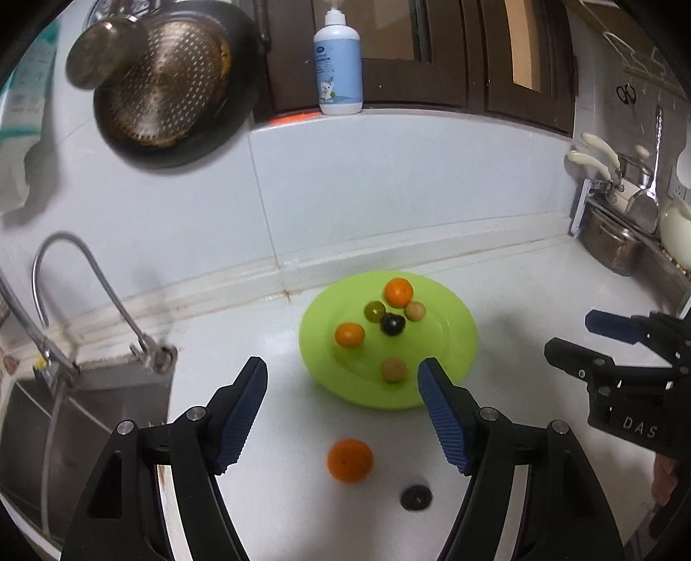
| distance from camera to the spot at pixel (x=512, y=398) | 9 inches |
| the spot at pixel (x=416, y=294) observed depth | 14 inches |
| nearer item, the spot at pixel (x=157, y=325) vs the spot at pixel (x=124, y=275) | The spot at pixel (x=124, y=275) |
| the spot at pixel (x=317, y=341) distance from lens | 12 inches |
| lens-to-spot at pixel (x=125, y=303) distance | 13 inches |
